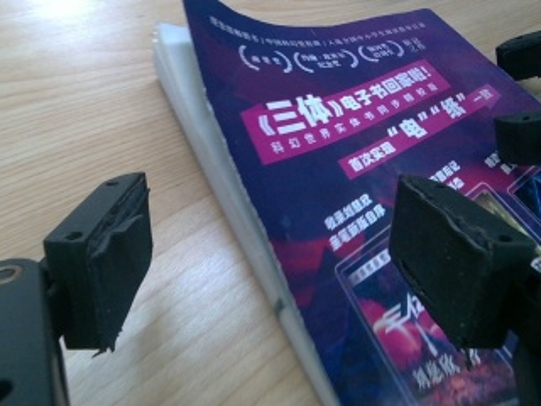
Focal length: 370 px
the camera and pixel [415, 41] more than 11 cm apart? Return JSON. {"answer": true}
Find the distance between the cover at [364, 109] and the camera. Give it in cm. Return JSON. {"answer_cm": 17.8}
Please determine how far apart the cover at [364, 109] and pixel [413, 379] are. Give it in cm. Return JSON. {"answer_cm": 11.7}
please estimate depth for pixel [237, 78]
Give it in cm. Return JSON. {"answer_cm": 15.1}
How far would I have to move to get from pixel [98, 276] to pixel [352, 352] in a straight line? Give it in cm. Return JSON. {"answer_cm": 8.0}
